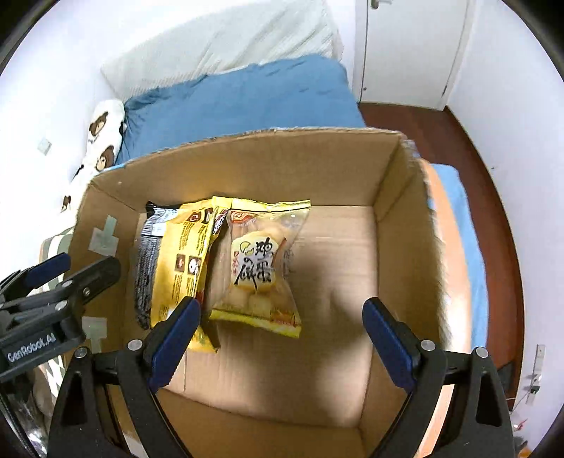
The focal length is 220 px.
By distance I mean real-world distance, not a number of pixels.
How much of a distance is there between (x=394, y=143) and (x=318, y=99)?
78.1 centimetres

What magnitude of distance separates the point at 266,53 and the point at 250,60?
0.332ft

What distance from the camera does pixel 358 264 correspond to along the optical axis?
0.183 metres

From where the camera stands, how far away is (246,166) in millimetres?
156

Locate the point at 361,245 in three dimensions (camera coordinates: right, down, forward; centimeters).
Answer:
(7.6, 0.8, 18.7)

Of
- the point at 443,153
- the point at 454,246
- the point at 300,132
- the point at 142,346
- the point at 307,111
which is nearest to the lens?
the point at 142,346

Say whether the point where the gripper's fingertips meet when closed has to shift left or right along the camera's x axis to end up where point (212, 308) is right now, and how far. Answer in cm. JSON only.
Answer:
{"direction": "left", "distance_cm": 5.9}

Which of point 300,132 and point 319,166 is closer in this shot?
point 300,132

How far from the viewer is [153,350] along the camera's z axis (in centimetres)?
6.2

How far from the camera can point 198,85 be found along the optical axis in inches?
35.99

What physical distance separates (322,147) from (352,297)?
0.408 feet

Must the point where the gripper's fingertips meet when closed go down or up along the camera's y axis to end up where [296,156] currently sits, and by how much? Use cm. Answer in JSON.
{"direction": "up", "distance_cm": 9.1}

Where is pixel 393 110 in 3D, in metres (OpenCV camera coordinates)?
(0.841, -0.918, 1.217)

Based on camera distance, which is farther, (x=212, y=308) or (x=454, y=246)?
(x=212, y=308)

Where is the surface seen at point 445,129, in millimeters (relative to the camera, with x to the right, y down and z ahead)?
(1239, -795, 1105)

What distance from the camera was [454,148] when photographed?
1045 mm

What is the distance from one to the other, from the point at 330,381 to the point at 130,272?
0.266m

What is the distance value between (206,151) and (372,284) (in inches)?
6.77

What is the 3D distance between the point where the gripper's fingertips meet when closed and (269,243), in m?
0.053

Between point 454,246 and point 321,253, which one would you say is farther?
point 321,253

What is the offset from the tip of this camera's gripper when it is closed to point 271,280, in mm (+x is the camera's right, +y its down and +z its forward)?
(-6, -3, 34)

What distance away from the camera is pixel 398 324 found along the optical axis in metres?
0.078

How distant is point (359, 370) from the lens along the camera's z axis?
15.6cm

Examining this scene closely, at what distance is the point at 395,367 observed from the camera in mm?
65

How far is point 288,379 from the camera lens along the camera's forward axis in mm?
164

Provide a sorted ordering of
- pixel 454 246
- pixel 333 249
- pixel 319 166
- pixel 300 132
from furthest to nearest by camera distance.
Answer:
pixel 333 249, pixel 319 166, pixel 300 132, pixel 454 246

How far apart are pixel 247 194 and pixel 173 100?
1.120 m
